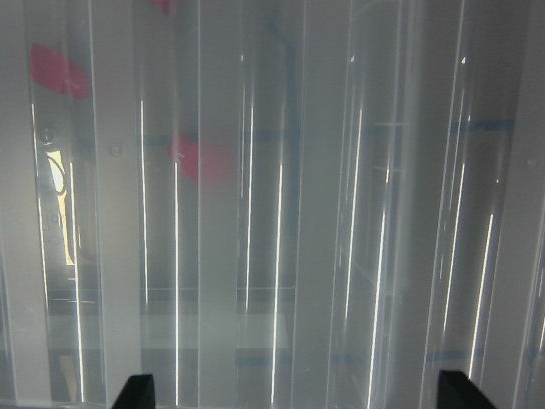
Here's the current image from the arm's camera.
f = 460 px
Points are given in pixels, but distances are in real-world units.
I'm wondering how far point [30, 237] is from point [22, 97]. Straight line: 0.086 metres.
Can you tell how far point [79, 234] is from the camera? Maybe 0.286 metres.
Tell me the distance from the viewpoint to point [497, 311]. Maybe 0.299 metres.
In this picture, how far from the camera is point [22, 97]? Its depth is about 0.271 metres.
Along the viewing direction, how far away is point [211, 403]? Roughly 0.309 metres.
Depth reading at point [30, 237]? Its depth is about 0.286 metres.
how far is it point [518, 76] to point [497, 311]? I get 0.146 metres.
